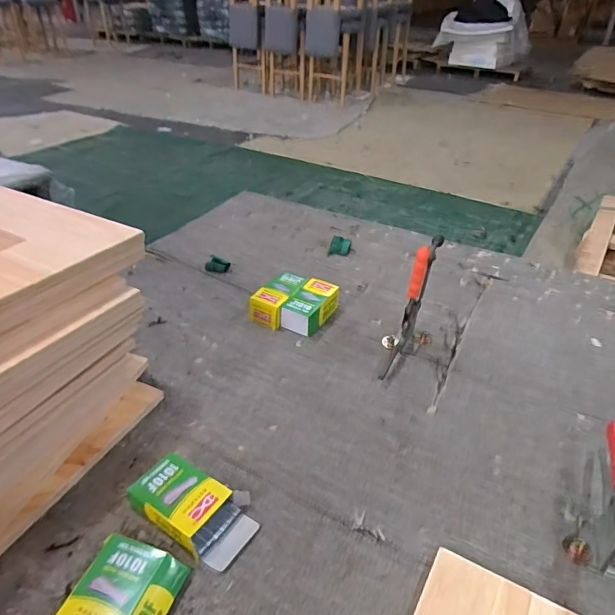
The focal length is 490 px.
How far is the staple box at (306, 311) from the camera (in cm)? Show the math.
Opposite edges: (332, 283), (288, 330)
Actual span ≈ 12.7 cm
Span in the image = √((332 − 288)² + (330 − 283)²) = 64 px
Distance = focal length × actual span ÷ span in the image = 490 × 12.7 ÷ 64 = 97.2 cm
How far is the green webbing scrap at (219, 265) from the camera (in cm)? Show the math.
Opposite edges: (204, 264), (230, 264)
Actual span ≈ 5.9 cm
Span in the image = 230 − 204 = 26 px
Distance = focal length × actual span ÷ span in the image = 490 × 5.9 ÷ 26 = 111.2 cm
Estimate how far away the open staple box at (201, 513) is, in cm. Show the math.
Opposite edges: (147, 471), (243, 549)
Actual span ≈ 15.5 cm
Span in the image = √((243 − 147)² + (549 − 471)²) = 124 px
Distance = focal length × actual span ÷ span in the image = 490 × 15.5 ÷ 124 = 61.2 cm
